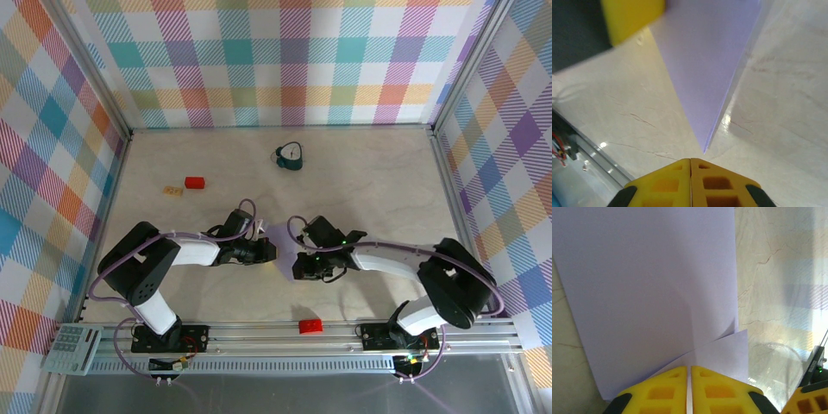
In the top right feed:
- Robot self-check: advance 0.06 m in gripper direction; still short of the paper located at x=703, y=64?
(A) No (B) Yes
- (A)
